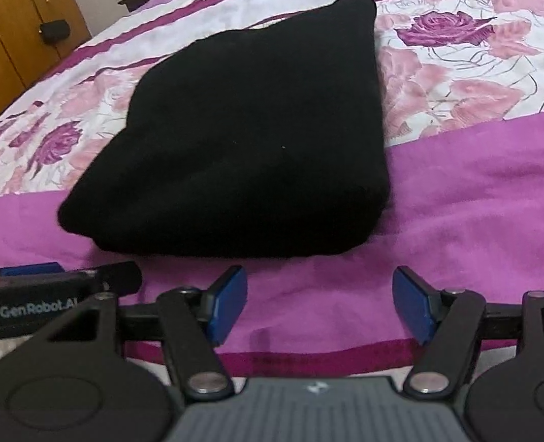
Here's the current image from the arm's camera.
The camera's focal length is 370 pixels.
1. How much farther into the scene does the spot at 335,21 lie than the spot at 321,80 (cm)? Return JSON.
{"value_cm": 5.1}
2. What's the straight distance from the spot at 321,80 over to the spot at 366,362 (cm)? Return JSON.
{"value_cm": 14.0}
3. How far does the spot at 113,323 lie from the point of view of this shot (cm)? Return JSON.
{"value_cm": 7.7}
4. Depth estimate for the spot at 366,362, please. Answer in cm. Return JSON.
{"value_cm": 14.4}
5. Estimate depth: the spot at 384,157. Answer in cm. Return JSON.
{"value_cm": 15.7}
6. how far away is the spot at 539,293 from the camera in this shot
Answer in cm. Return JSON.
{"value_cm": 7.8}
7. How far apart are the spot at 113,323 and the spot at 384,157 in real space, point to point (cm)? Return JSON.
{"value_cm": 12.6}
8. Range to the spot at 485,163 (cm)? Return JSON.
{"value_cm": 17.0}
